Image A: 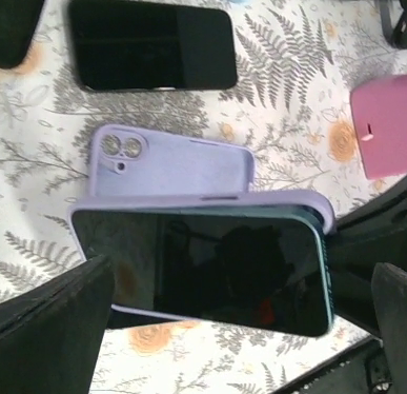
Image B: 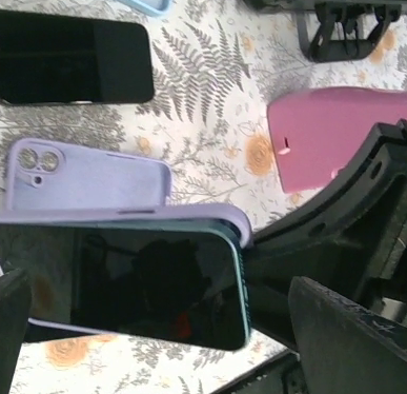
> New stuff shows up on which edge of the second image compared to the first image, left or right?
right
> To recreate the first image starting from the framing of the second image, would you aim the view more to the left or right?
left
